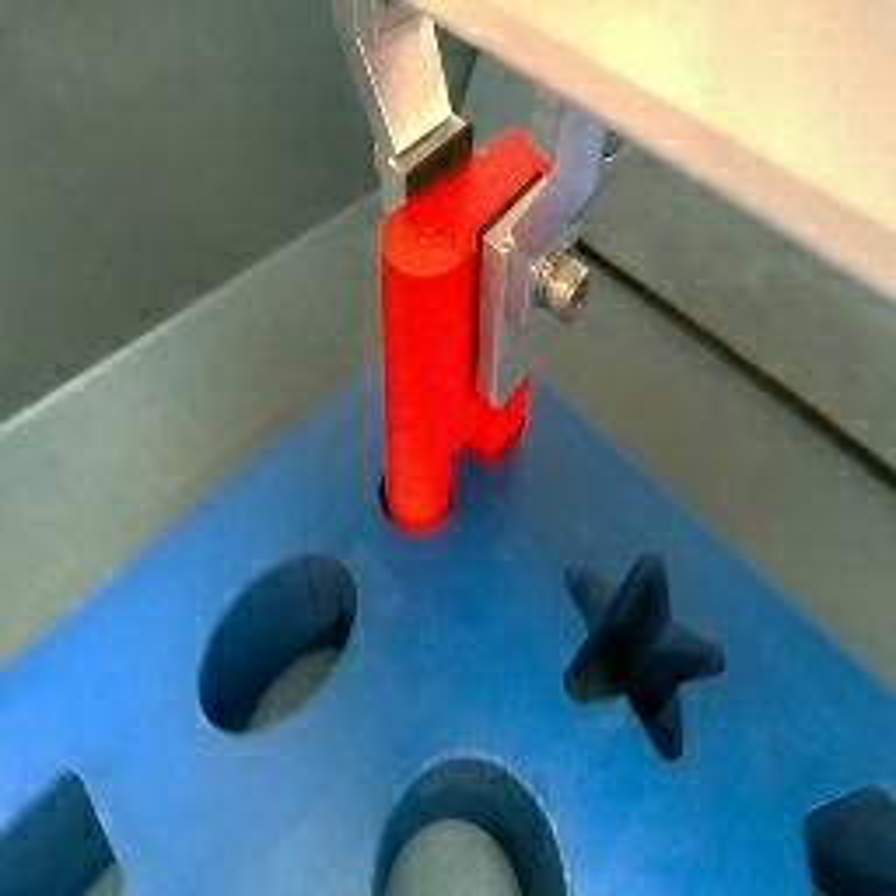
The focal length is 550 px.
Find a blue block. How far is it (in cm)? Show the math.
Pixel: (446, 694)
Opposite edges: (47, 631), (817, 631)
Size in the image = 817 − 47 = 770 px
Physical size ≈ 21.3 cm
Depth = focal length × physical size / size in the image = 550 × 21.3 / 770 = 15.2 cm
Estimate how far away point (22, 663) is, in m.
0.139
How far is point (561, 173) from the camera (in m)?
0.100
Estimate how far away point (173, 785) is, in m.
0.127
